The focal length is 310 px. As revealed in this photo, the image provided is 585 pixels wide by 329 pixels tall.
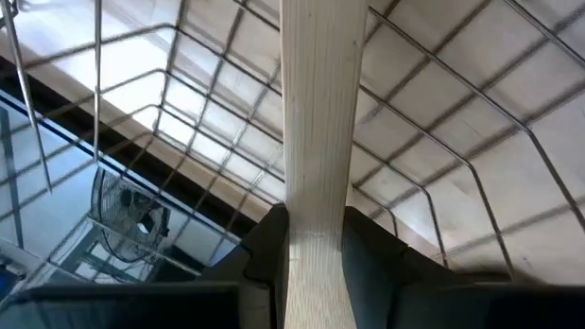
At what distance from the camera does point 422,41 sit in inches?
4.99

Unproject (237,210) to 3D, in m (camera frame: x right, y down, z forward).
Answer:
(-0.045, 0.038, 0.252)

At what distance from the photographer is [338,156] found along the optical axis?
89 mm

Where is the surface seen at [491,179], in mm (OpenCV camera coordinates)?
(109, 8, 166)

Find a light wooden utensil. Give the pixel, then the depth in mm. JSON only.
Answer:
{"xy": [315, 137], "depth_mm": 87}

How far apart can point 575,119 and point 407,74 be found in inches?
2.92

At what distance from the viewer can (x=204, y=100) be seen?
7.22 inches

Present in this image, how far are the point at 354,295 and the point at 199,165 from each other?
165mm

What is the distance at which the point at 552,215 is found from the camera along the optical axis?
0.171 meters

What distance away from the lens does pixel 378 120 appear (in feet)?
0.527

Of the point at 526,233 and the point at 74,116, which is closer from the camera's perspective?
the point at 526,233

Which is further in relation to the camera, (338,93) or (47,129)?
(47,129)

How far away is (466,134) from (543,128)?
3.1cm

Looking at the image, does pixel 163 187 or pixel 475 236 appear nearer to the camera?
pixel 475 236

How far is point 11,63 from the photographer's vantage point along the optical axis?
20.7 centimetres

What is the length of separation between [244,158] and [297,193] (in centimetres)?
12.5

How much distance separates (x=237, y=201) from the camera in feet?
0.821

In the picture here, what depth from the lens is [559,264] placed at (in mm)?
197
